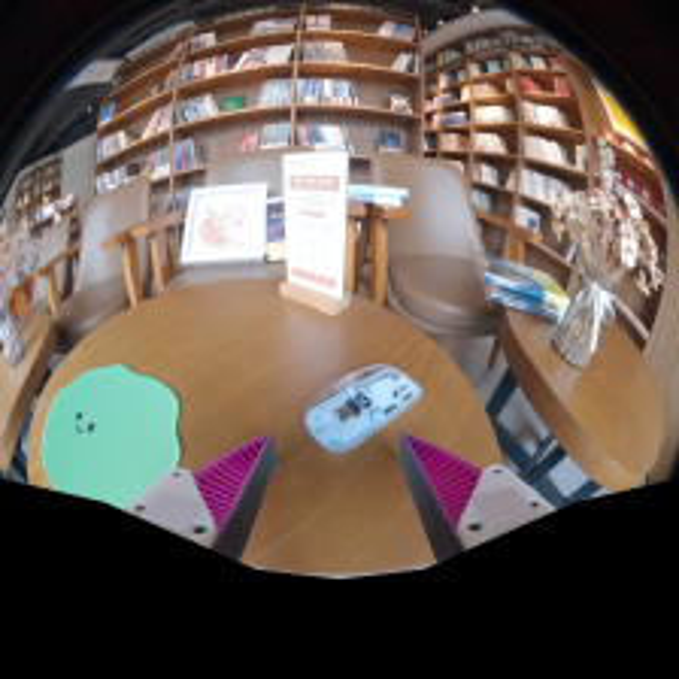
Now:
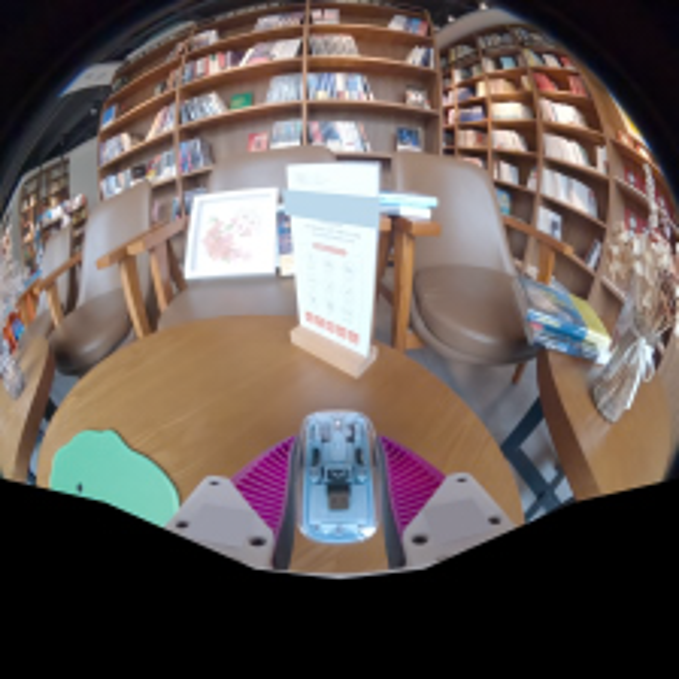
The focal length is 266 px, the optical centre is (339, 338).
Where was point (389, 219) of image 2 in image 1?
[365, 207]
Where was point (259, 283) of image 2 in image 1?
[249, 267]
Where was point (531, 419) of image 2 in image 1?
[505, 388]
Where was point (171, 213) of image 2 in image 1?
[162, 210]
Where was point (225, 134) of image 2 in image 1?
[217, 136]
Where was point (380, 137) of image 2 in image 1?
[363, 141]
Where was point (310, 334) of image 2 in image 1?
[296, 287]
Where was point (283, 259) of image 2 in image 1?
[271, 246]
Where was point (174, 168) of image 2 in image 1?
[167, 166]
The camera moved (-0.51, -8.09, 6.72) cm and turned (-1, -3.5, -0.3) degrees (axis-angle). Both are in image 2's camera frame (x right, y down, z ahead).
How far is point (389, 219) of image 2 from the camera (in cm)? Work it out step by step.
Same point in image 1: (365, 207)
Lens distortion: too large to triangulate
Depth by eye: about 53.3 cm
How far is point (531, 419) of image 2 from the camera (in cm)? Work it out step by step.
Same point in image 1: (505, 388)
Lens distortion: too large to triangulate
Depth by eye: about 53.1 cm
